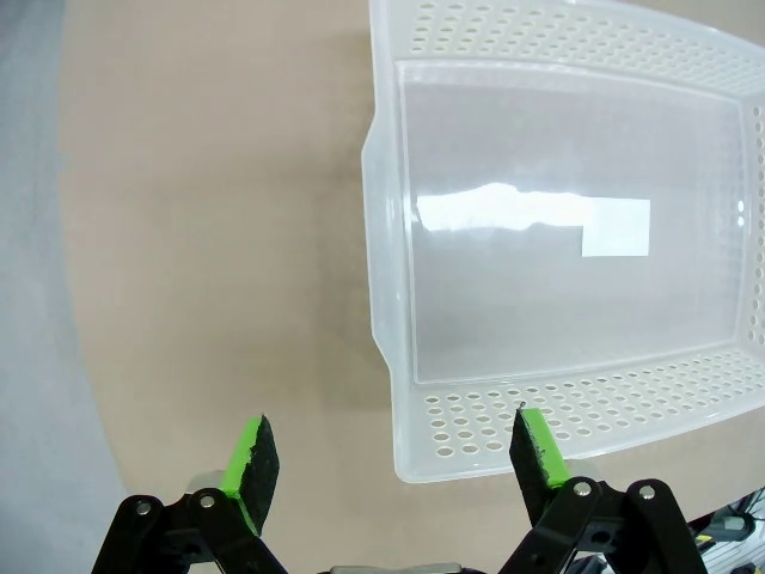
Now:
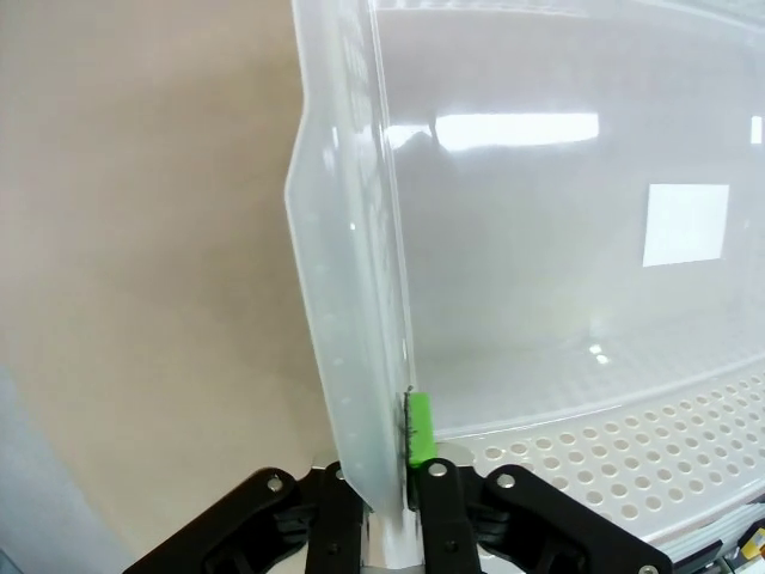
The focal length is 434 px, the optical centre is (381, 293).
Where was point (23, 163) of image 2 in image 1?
[140, 143]
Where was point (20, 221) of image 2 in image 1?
[127, 187]
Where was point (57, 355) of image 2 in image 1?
[131, 298]
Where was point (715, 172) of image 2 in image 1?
[637, 190]
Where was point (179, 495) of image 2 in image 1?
[208, 435]
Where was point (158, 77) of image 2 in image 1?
[260, 100]
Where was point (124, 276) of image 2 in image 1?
[210, 235]
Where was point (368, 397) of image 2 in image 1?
[394, 269]
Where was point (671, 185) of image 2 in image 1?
[600, 198]
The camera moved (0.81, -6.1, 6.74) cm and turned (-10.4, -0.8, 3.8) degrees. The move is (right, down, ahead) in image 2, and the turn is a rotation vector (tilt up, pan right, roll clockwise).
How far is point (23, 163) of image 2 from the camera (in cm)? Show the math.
In image 1: (140, 143)
Lens distortion: too large to triangulate
Estimated depth ~ 13.5 cm
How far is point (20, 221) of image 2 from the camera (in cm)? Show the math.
In image 1: (127, 187)
Lens distortion: too large to triangulate
Estimated depth ~ 14.5 cm
